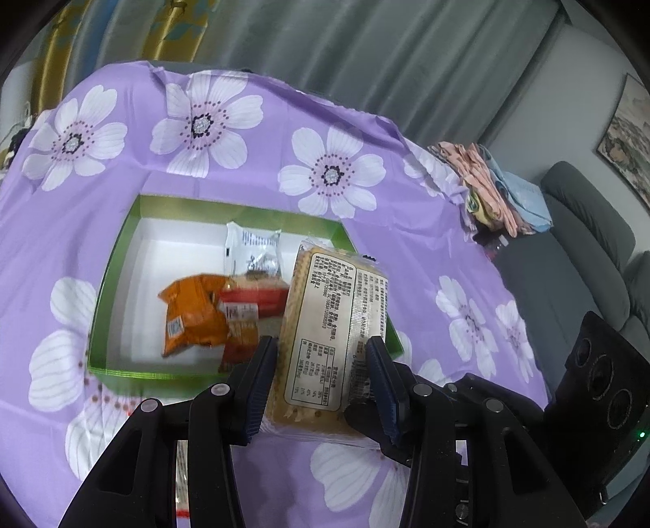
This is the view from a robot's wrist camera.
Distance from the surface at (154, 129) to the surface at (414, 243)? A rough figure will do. ~62 cm
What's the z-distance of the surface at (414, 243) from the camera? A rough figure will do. ~56 cm
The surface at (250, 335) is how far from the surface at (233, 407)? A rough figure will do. ~13 cm
